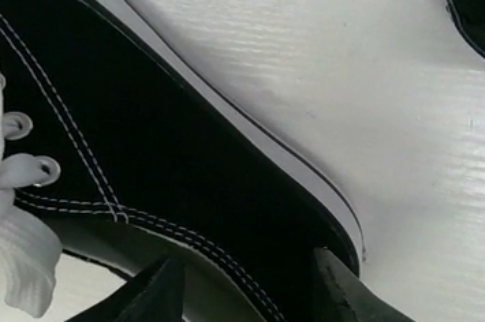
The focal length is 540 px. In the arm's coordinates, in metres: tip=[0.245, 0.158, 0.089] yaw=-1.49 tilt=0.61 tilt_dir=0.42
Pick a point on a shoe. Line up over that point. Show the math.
Shoe: pixel (105, 149)
Spot straight below the gripper: (273, 221)
Error right in the picture ≈ -0.055 m
Error up in the picture ≈ 0.025 m
Picture right, in the arm's axes = (cos(yaw), sin(yaw)) = (cos(-1.49), sin(-1.49)) = (0.081, -0.997)
Picture up, in the arm's axes = (-sin(yaw), cos(yaw)) = (0.997, 0.081)
Move = error right × picture right + error up × picture up = -0.055 × (0.081, -0.997) + 0.025 × (0.997, 0.081) = (0.020, 0.057) m
New position = tip + move = (0.245, 0.158) + (0.020, 0.057) = (0.265, 0.215) m
Distance to move = √(0.020² + 0.057²) = 0.060 m
Already lined up (within 0.02 m)? 0.060 ≥ 0.02, so no
